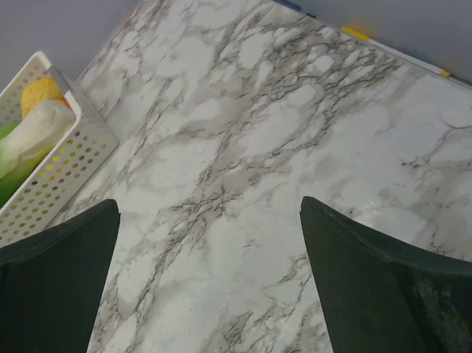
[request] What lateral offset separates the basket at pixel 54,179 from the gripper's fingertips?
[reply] left: 22.4 cm
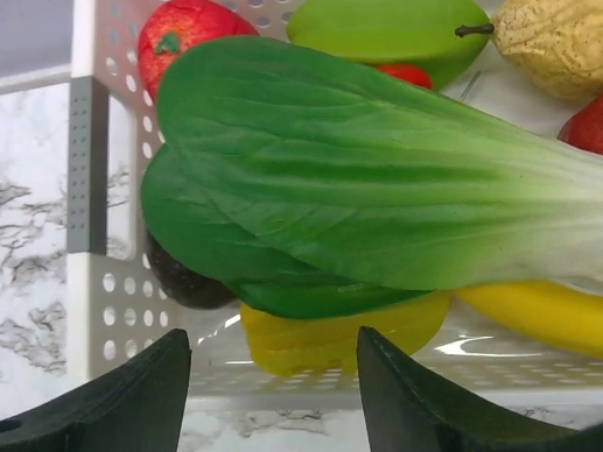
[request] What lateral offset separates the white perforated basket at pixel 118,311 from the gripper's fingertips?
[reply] left: 7.1 cm
